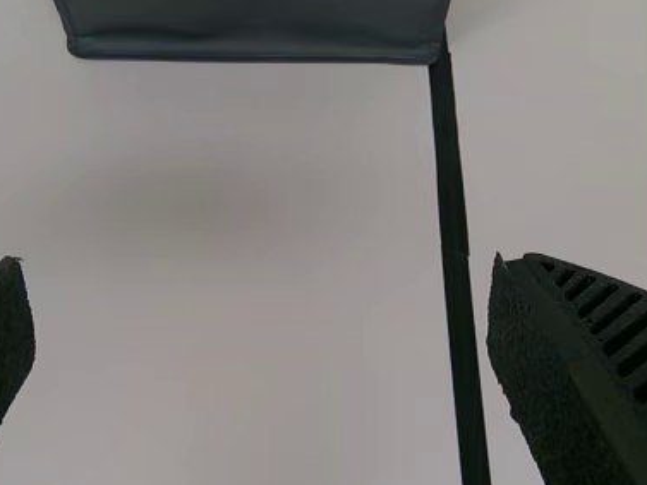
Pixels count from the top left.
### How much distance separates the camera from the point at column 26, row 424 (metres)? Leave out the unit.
0.412

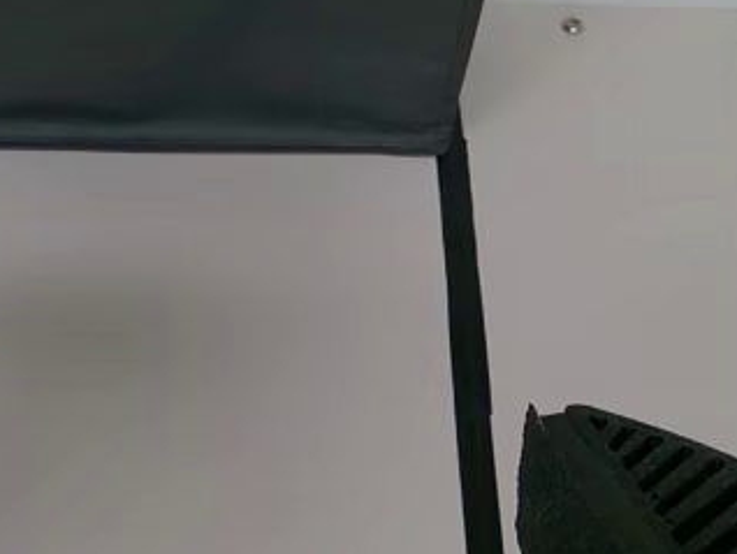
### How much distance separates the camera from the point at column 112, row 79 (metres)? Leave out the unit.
0.500

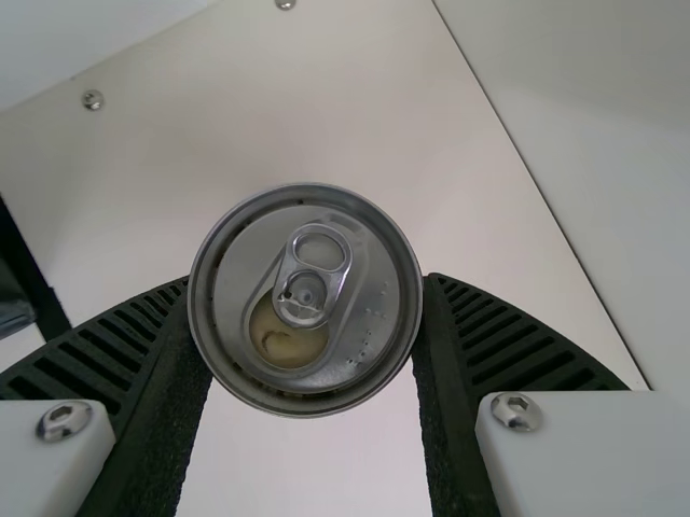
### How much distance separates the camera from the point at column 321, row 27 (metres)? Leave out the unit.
0.264

